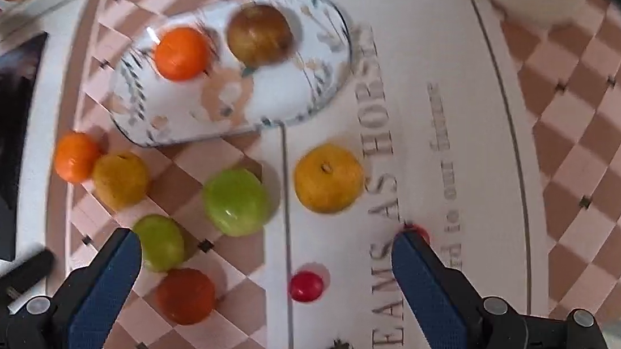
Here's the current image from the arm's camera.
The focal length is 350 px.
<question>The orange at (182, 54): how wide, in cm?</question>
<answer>I'd put it at 6.3 centimetres.</answer>
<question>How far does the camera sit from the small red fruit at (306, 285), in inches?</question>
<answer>It's 10.7 inches away.</answer>
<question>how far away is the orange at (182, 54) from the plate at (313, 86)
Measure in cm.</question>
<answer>It comes to 13.4 centimetres.</answer>
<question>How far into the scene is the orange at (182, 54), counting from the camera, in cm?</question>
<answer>Roughly 33.9 centimetres.</answer>
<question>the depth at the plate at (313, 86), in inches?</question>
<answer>About 13.1 inches.</answer>
